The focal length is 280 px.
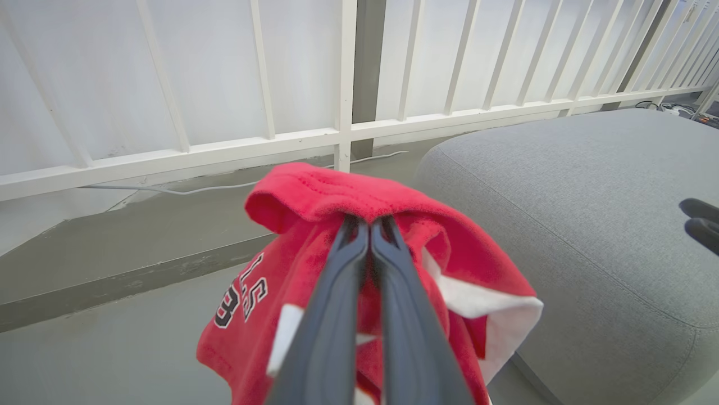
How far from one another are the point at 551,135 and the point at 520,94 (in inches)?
24.31

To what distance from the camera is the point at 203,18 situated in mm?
695

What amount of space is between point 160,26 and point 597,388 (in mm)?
1111

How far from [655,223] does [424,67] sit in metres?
0.86

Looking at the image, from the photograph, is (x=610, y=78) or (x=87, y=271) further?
(x=610, y=78)

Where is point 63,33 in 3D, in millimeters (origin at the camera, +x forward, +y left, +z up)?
(570, 673, 360)

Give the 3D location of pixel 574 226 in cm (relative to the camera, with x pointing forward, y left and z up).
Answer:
(39.5, -31.7, -5.0)

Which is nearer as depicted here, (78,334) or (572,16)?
(78,334)

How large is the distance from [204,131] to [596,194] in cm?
98.1

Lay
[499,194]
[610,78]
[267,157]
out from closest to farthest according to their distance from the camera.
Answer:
[499,194] → [267,157] → [610,78]

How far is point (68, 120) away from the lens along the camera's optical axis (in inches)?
19.61

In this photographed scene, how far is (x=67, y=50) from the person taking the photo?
23.19 inches

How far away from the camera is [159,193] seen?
30.82 inches

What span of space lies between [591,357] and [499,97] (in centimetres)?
99.1

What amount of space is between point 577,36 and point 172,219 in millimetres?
1617

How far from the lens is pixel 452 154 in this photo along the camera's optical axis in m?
0.57

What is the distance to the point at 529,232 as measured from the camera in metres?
0.42

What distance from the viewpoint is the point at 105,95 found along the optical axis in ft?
2.22

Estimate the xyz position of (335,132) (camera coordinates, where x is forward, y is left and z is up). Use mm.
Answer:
(767, 69, 169)

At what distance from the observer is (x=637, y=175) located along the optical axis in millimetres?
478

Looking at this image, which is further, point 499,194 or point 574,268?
point 499,194

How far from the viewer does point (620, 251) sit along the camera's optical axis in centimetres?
35.5

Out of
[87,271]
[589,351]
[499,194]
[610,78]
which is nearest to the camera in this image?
[589,351]
